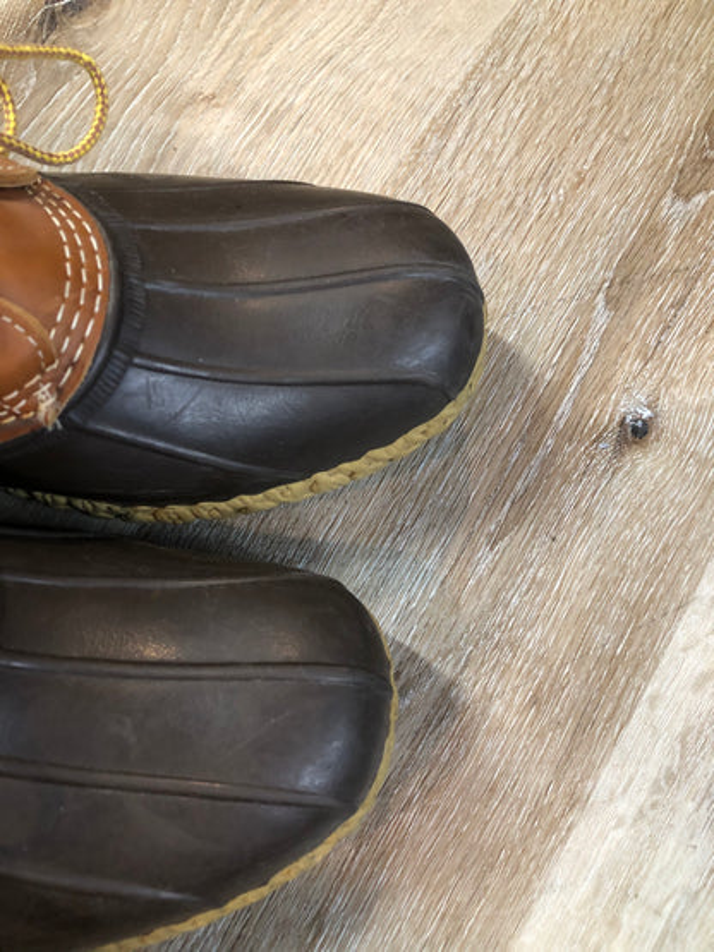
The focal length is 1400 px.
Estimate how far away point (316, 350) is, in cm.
41.7
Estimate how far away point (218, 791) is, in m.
0.406
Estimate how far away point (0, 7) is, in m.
0.495
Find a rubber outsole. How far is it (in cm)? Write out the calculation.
Location: (278, 491)
Edge pixels: (7, 491), (471, 395)
Size in the image = √((471 - 7)² + (491 - 395)²) = 474 px
Physical size ≈ 15.0 cm
Depth = focal length · physical size / size in the image = 1400 · 15.0 / 474 = 44.3 cm
